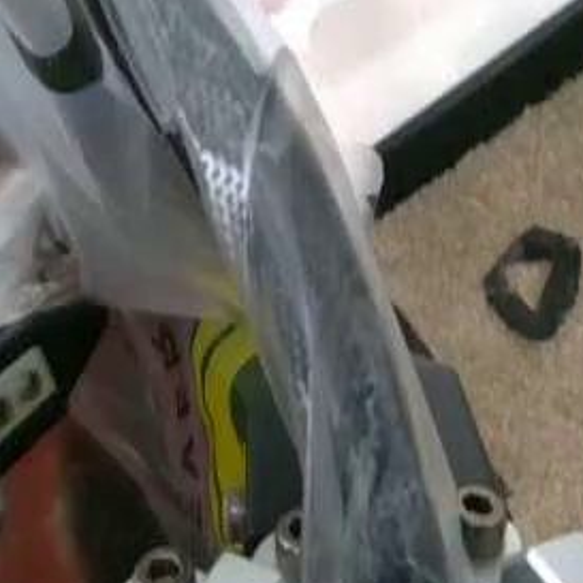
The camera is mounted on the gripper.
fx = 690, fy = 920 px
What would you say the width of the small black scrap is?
roughly 6 cm

